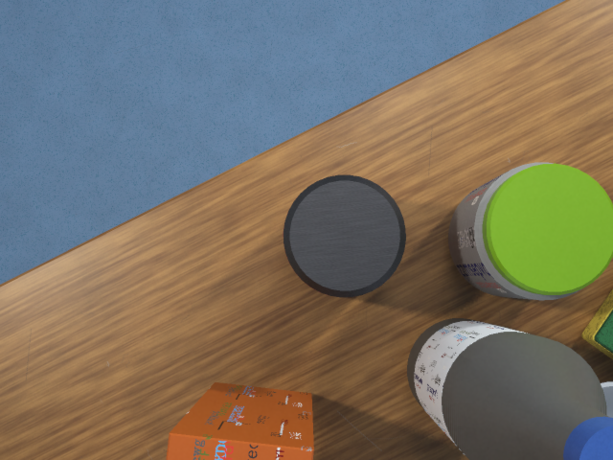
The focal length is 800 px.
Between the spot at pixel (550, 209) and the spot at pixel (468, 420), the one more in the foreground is the spot at pixel (468, 420).
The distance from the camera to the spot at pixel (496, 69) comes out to 596 millimetres.
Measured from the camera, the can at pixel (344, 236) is 478 millimetres away.
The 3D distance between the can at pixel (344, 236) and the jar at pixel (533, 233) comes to 111 millimetres.
